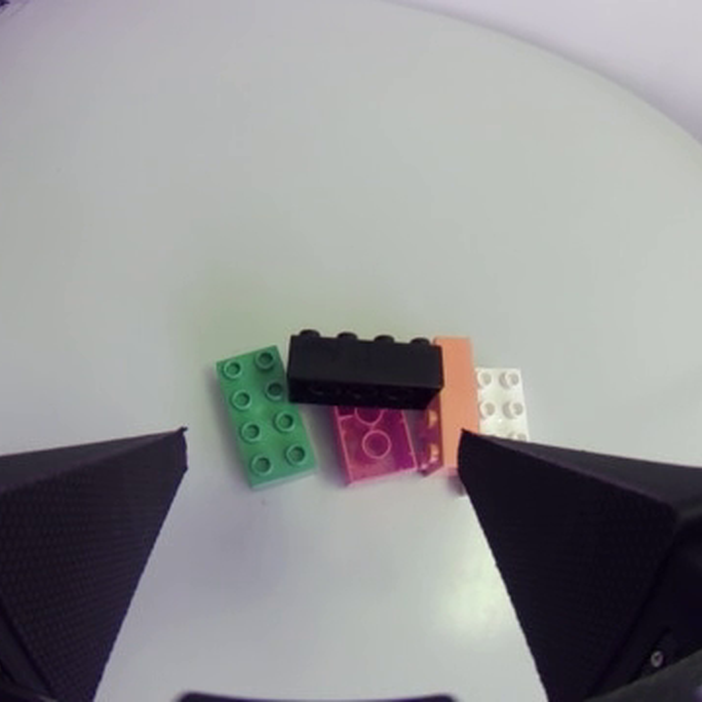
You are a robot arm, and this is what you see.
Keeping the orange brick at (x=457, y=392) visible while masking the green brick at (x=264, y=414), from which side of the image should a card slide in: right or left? left
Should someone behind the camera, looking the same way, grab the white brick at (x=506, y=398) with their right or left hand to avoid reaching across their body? right
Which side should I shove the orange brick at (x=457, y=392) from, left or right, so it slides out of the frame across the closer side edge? left
